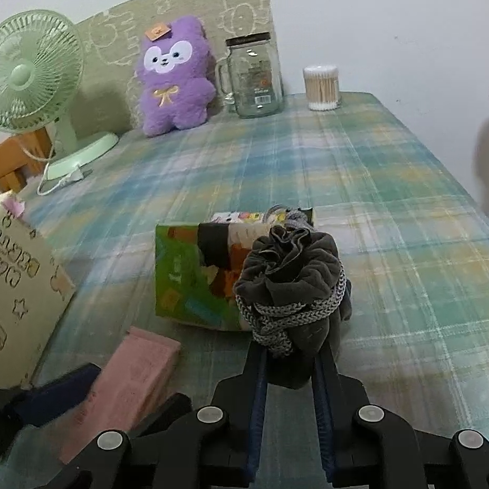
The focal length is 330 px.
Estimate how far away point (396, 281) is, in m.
0.192
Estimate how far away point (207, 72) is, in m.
0.493
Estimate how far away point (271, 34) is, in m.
0.489
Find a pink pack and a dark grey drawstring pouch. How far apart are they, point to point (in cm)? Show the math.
Pink pack: at (133, 382), depth ≈ 15.0 cm
Dark grey drawstring pouch: at (291, 276), depth ≈ 11.5 cm
Offset in the image plane ≈ 10.0 cm
Depth offset = 15.0 - 11.5 = 3.5 cm
Total distance = √(offset in the image plane² + depth offset²) = √(10.0² + 3.5²) = 10.6 cm
